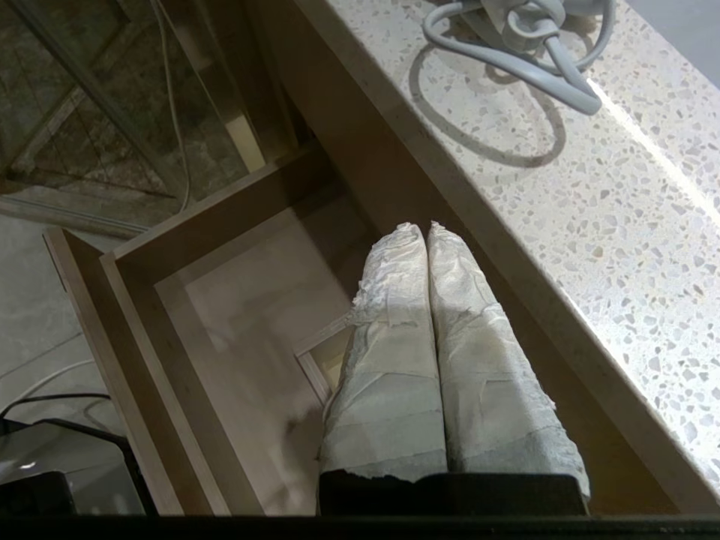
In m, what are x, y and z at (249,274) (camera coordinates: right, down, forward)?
(-0.190, 0.008, 0.844)

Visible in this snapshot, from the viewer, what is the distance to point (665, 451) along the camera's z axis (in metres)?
0.18

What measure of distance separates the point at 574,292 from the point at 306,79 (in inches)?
15.25

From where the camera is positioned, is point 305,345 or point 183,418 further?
point 305,345

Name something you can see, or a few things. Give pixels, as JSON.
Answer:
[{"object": "cord", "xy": [556, 59]}]

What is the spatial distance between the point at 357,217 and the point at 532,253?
26.14 inches

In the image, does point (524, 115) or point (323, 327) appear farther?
point (323, 327)

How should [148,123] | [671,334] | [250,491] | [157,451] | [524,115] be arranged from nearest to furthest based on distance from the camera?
[671,334], [524,115], [157,451], [250,491], [148,123]

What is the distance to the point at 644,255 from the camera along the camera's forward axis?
0.20 m

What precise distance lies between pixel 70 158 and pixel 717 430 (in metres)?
1.40

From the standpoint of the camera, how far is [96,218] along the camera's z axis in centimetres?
116.2

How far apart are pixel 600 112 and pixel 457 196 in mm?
76

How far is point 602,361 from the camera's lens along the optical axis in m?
0.19

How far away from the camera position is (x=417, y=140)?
0.804 ft

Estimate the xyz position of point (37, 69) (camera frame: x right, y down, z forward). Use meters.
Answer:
(-0.860, -0.535, 1.329)

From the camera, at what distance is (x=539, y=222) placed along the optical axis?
206 millimetres

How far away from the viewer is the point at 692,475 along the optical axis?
175mm

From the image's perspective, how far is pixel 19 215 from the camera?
1.21m
